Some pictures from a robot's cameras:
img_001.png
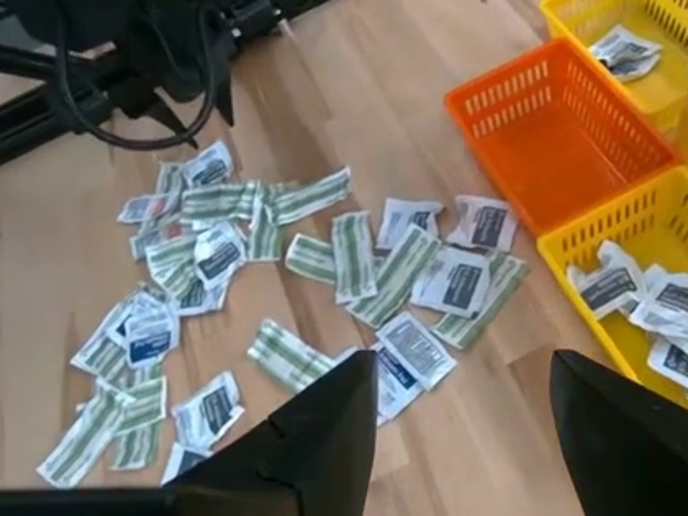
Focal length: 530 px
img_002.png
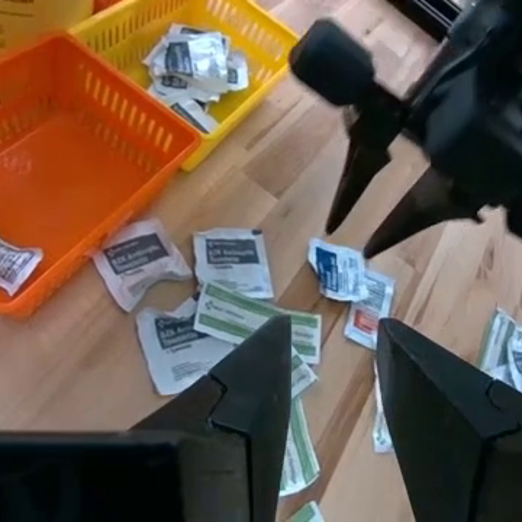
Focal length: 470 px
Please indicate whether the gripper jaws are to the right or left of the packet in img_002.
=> right
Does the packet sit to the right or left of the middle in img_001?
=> right
